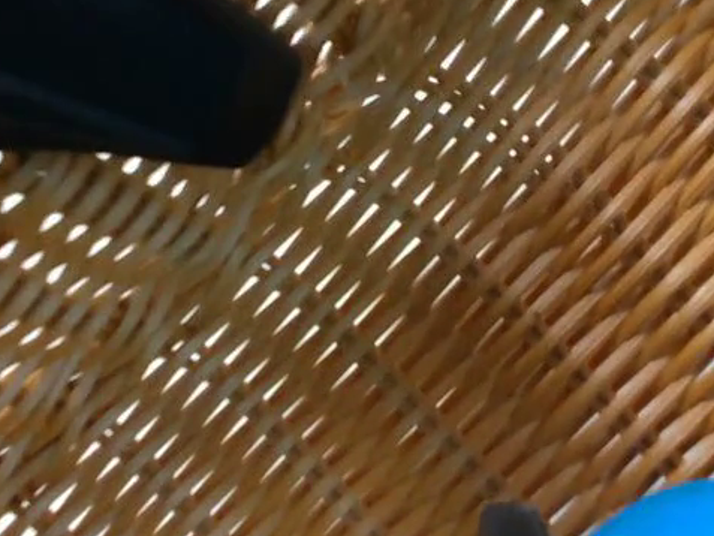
**Question:** Is pixel (219, 68) or is pixel (509, 131) the farther one from the camera?
**Answer:** Pixel (509, 131).

**Question:** Estimate depth: pixel (530, 532).
**Answer:** 4.2 in.

**Question:** Estimate how far from the lens pixel (665, 327) is.
**Answer:** 7.3 in.

